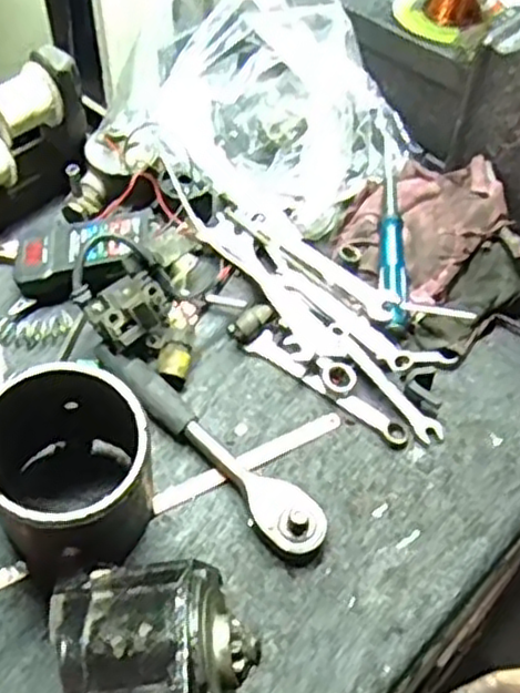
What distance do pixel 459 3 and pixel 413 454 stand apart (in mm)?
389

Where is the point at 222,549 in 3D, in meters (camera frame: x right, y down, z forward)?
(-0.028, 0.150, 0.560)

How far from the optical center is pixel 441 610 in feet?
1.739

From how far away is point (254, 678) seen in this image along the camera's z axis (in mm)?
503

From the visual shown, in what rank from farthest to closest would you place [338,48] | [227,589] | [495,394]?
[338,48] → [495,394] → [227,589]

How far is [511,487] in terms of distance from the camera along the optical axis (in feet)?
1.959

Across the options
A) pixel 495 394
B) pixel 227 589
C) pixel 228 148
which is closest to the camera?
pixel 227 589

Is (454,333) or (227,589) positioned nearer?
(227,589)

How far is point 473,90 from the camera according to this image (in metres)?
0.660

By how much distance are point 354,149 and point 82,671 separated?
517 mm

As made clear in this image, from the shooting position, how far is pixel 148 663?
408 mm

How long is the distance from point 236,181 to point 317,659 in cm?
43.8

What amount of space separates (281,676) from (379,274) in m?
0.343

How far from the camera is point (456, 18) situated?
0.711m

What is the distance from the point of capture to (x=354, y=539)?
1.870ft

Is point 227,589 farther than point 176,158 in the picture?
No

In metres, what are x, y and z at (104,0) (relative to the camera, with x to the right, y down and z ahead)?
(-0.175, -0.386, 0.904)

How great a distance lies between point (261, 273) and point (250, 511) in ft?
0.743

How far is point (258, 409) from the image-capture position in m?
0.632

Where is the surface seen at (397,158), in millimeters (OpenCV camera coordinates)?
(124, -169, 726)

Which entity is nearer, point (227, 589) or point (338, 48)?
point (227, 589)

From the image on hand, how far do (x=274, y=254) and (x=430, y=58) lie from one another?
0.210m

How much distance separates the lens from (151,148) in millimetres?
732
